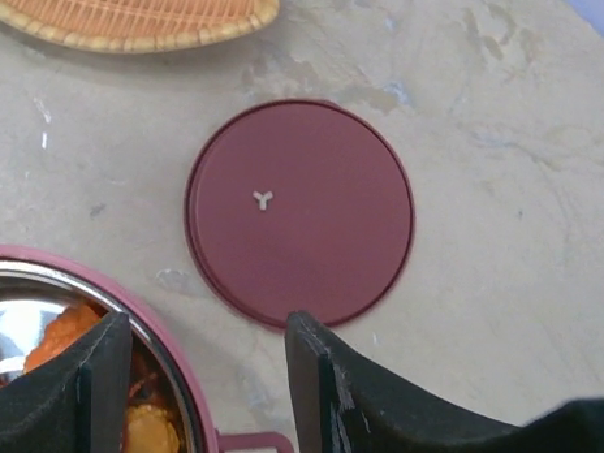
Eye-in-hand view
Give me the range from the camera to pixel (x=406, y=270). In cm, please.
37.3 cm.

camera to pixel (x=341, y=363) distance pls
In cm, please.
10.0 cm.

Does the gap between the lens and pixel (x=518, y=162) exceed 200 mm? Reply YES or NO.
YES.

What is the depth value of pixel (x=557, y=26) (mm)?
424 mm.

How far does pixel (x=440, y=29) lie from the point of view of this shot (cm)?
40.0 cm.

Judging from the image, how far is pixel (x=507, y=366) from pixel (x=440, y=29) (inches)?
8.9 in.

